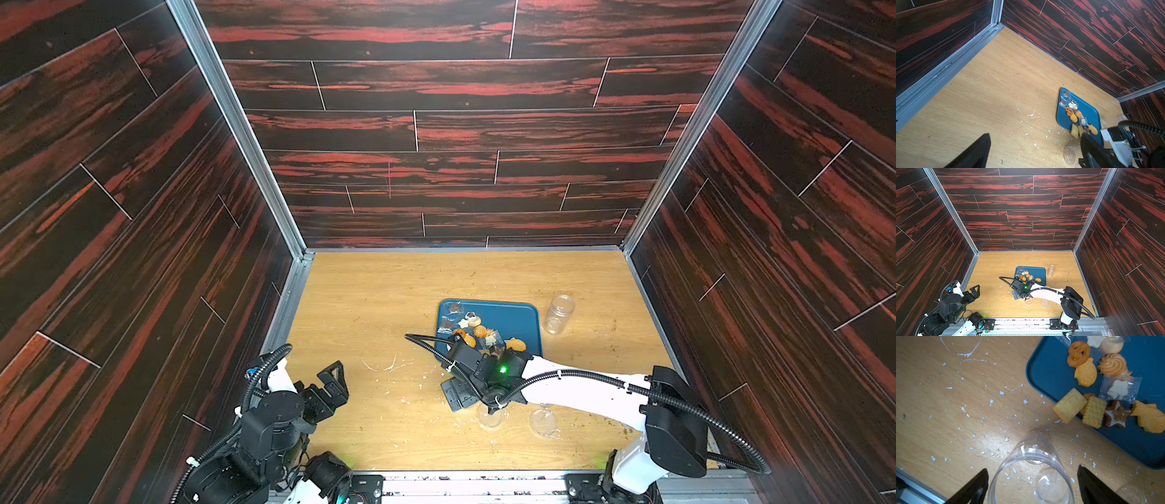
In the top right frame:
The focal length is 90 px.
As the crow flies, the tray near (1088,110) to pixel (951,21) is 765 mm.
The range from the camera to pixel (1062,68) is 681 mm.
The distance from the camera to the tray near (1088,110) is 577 mm.
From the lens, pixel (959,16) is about 360 mm away.
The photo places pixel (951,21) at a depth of 337 mm.
